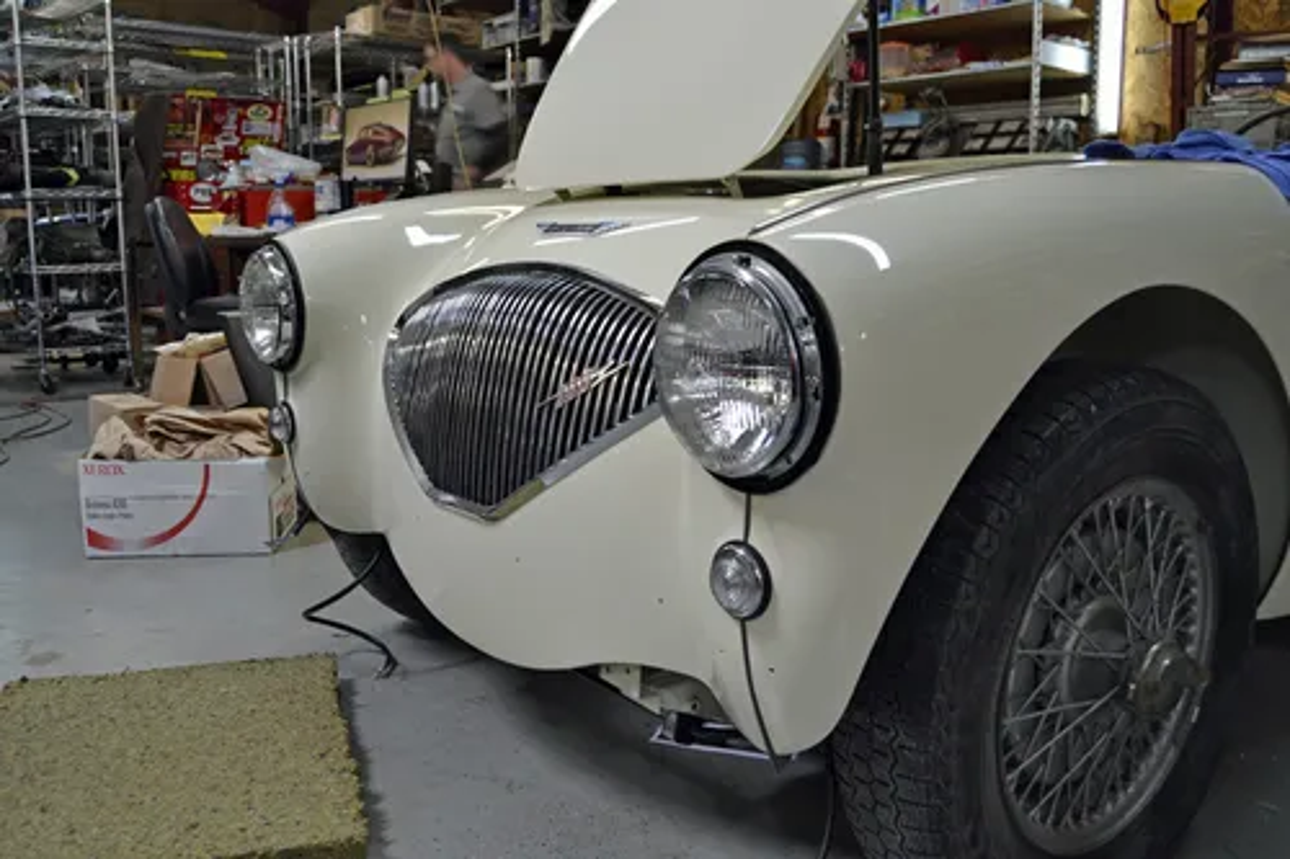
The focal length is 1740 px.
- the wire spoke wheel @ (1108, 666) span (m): 0.4
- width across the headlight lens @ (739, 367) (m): 0.2
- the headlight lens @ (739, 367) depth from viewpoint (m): 1.6
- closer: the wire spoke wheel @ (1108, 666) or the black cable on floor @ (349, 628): wire spoke wheel
